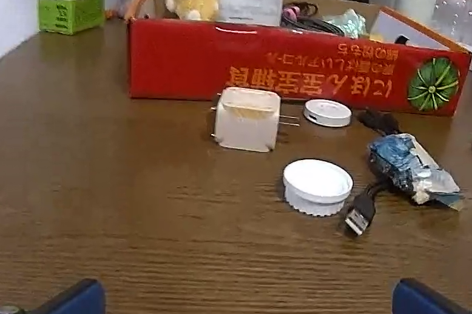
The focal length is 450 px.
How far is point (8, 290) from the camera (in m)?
0.18
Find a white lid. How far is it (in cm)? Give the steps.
Pixel: (316, 187)
Edge pixels: (282, 179), (349, 196)
Apparent size = √((349 - 282)² + (196 - 179)²) = 69 px
True size ≈ 4.1 cm
Distance = focal length · true size / apparent size = 450 · 4.1 / 69 = 26.7 cm
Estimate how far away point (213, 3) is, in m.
0.49
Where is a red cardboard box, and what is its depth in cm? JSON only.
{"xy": [292, 73], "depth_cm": 38.5}
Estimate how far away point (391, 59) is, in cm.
38.6
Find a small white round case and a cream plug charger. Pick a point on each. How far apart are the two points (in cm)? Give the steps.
Small white round case: at (327, 111), depth ≈ 37.9 cm
Cream plug charger: at (247, 117), depth ≈ 30.8 cm
Gap in the image plane ≈ 6.9 cm
Depth gap = 37.9 - 30.8 = 7.1 cm
Straight-line distance = √(gap in the image plane² + depth gap²) = √(6.9² + 7.1²) = 9.9 cm
